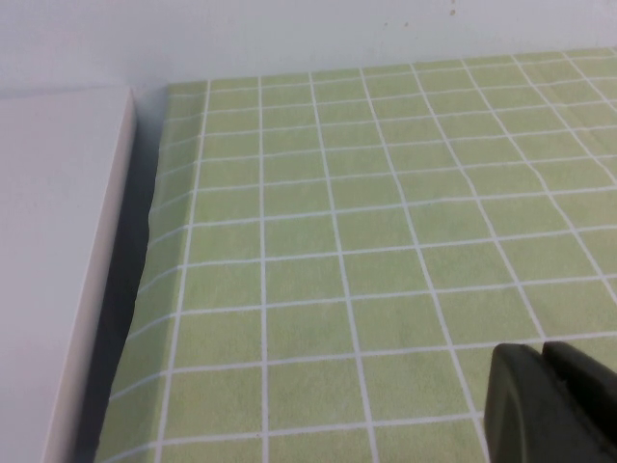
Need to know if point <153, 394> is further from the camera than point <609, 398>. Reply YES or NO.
YES
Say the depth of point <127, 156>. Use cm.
51.2
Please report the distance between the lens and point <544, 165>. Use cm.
43.9
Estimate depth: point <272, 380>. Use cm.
30.3
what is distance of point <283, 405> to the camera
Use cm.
29.1
